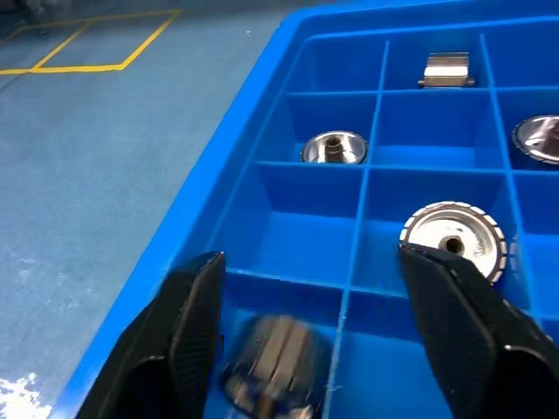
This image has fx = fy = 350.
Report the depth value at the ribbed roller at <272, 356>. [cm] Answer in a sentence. From where the picture was taken, the ribbed roller at <272, 356> is about 12.2 cm away.
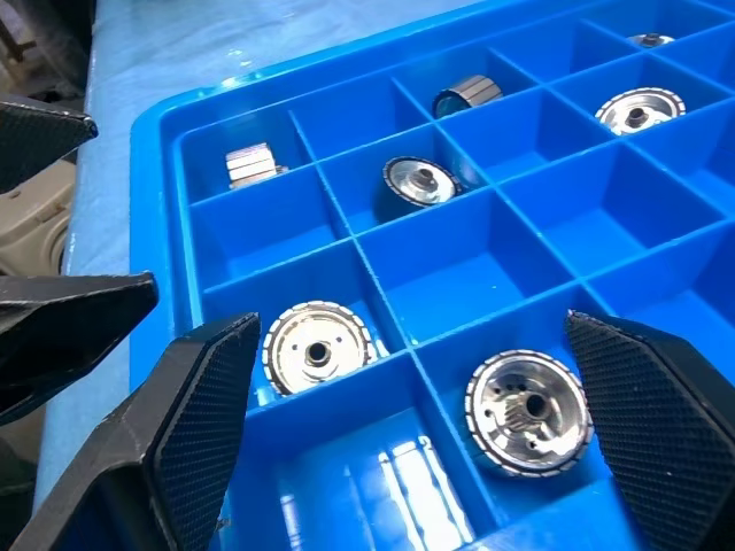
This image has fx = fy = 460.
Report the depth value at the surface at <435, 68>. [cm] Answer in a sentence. From where the picture was taken, the surface at <435, 68> is about 24.3 cm away.
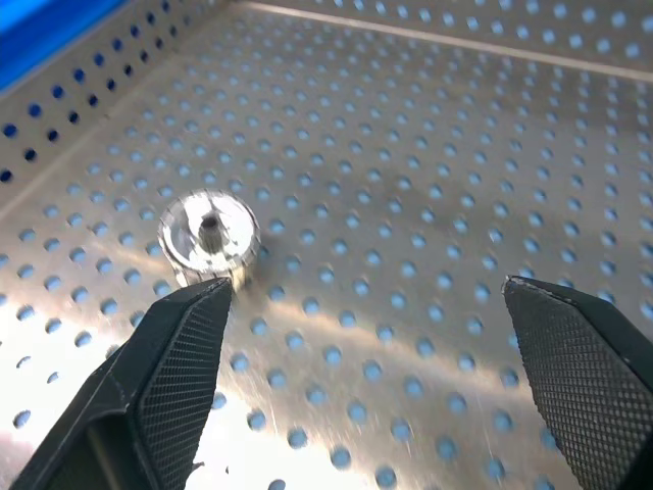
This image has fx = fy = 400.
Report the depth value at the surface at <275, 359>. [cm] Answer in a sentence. From where the picture was taken, the surface at <275, 359> is about 16.2 cm away.
